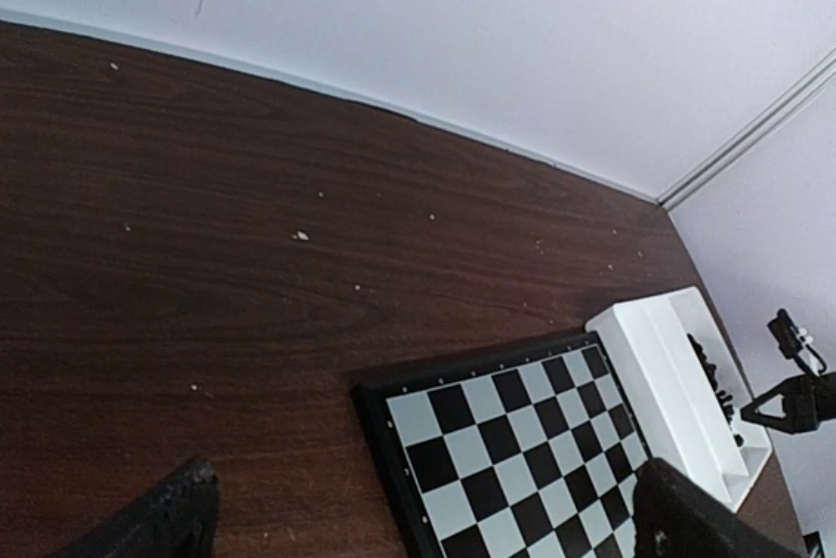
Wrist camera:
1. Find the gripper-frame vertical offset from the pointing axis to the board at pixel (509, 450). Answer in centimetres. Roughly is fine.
19 down
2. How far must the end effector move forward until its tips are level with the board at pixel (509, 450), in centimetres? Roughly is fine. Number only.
18
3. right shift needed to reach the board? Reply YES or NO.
YES
